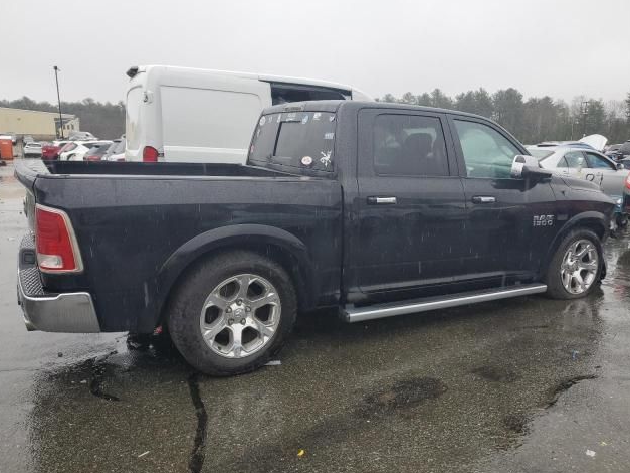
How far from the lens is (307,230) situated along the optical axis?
140 inches

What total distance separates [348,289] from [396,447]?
1.36 m

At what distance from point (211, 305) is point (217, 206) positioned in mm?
663

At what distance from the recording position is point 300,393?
3.25 metres

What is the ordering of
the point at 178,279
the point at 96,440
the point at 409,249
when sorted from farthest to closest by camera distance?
the point at 409,249, the point at 178,279, the point at 96,440

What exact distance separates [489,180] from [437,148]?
0.60 m

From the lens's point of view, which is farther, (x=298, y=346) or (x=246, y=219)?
(x=298, y=346)

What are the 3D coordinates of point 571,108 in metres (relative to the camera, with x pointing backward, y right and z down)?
(-51.84, 26.71, -13.36)

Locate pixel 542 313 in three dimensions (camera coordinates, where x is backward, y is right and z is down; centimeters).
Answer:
(-489, 223, 76)

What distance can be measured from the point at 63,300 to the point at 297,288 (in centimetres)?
154

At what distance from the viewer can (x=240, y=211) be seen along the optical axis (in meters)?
3.29

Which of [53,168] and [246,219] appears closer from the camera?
[246,219]

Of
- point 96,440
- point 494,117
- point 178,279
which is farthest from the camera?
point 494,117

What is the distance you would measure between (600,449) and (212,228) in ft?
8.40

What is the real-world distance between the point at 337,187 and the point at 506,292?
1.98m

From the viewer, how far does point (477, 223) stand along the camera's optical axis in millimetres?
4287

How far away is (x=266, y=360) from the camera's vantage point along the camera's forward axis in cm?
357

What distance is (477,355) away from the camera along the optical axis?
389cm

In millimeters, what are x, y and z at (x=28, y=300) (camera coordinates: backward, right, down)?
(-2918, -1682, 375)

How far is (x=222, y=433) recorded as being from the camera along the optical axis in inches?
110

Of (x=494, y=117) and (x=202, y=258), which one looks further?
(x=494, y=117)

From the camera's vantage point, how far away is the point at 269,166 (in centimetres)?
459

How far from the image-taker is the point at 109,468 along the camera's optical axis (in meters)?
2.49
